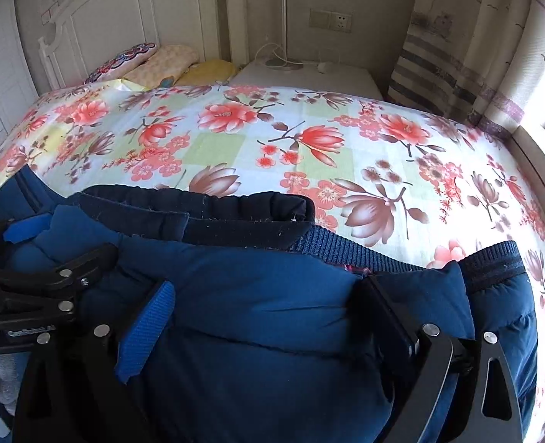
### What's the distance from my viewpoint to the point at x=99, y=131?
Maybe 285 mm.

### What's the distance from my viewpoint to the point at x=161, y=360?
Maybe 88 mm.

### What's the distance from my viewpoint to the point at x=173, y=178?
Maybe 213 mm.

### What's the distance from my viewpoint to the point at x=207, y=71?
Maybe 764 mm.

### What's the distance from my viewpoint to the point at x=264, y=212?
Maybe 159 mm.

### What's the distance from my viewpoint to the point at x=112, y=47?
Maybe 784 mm.

